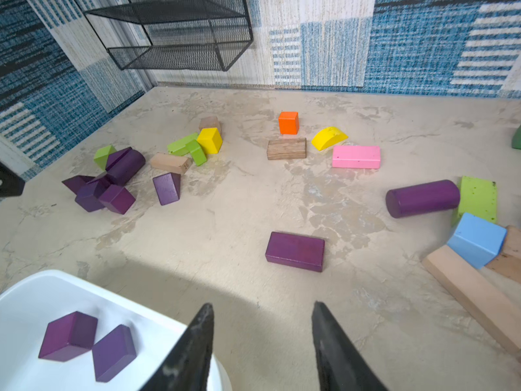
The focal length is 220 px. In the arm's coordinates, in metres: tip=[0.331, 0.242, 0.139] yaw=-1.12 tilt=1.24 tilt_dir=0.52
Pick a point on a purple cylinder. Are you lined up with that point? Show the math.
Purple cylinder: pixel (422, 198)
Where the gripper would land if lowered straight down: (293, 370)
Error right in the image ≈ 0.147 m
Error up in the image ≈ 0.127 m
Image right, in the arm's axes = (cos(yaw), sin(yaw)) = (cos(-1.12), sin(-1.12)) = (0.436, -0.900)
Image up, in the arm's axes = (-sin(yaw), cos(yaw)) = (0.900, 0.436)
Move = error right × image right + error up × image up = 0.147 × (0.436, -0.900) + 0.127 × (0.900, 0.436) = (0.178, -0.077) m
Target = tip + move = (0.331, 0.242) + (0.178, -0.077) = (0.509, 0.165) m
Distance to move = √(0.178² + (-0.077)²) = 0.194 m
Lined up (within 0.02 m)? 0.194 ≥ 0.02, so no
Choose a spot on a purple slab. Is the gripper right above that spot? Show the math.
Purple slab: pixel (292, 250)
Where the gripper would land if lowered straight down: (293, 370)
Error right in the image ≈ 0.008 m
Error up in the image ≈ 0.093 m
Image right, in the arm's axes = (cos(yaw), sin(yaw)) = (cos(-1.12), sin(-1.12)) = (0.436, -0.900)
Image up, in the arm's axes = (-sin(yaw), cos(yaw)) = (0.900, 0.436)
Move = error right × image right + error up × image up = 0.008 × (0.436, -0.900) + 0.093 × (0.900, 0.436) = (0.087, 0.033) m
Target = tip + move = (0.331, 0.242) + (0.087, 0.033) = (0.418, 0.275) m
Distance to move = √(0.087² + 0.033²) = 0.093 m
Lined up (within 0.02 m)? 0.093 ≥ 0.02, so no
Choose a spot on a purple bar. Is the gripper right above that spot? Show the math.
Purple bar: pixel (116, 198)
Where the gripper would land if lowered straight down: (293, 370)
Error right in the image ≈ -0.240 m
Error up in the image ≈ 0.188 m
Image right, in the arm's axes = (cos(yaw), sin(yaw)) = (cos(-1.12), sin(-1.12)) = (0.436, -0.900)
Image up, in the arm's axes = (-sin(yaw), cos(yaw)) = (0.900, 0.436)
Move = error right × image right + error up × image up = -0.240 × (0.436, -0.900) + 0.188 × (0.900, 0.436) = (0.065, 0.298) m
Target = tip + move = (0.331, 0.242) + (0.065, 0.298) = (0.396, 0.540) m
Distance to move = √(0.065² + 0.298²) = 0.305 m
Lined up (within 0.02 m)? 0.305 ≥ 0.02, so no
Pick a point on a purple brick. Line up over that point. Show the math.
Purple brick: pixel (70, 331)
Where the gripper would land if lowered straight down: (293, 370)
Error right in the image ≈ -0.203 m
Error up in the image ≈ 0.025 m
Image right, in the arm's axes = (cos(yaw), sin(yaw)) = (cos(-1.12), sin(-1.12)) = (0.436, -0.900)
Image up, in the arm's axes = (-sin(yaw), cos(yaw)) = (0.900, 0.436)
Move = error right × image right + error up × image up = -0.203 × (0.436, -0.900) + 0.025 × (0.900, 0.436) = (-0.066, 0.194) m
Target = tip + move = (0.331, 0.242) + (-0.066, 0.194) = (0.265, 0.436) m
Distance to move = √((-0.066)² + 0.194²) = 0.205 m
Lined up before the move (within 0.02 m)? 0.205 ≥ 0.02, so no
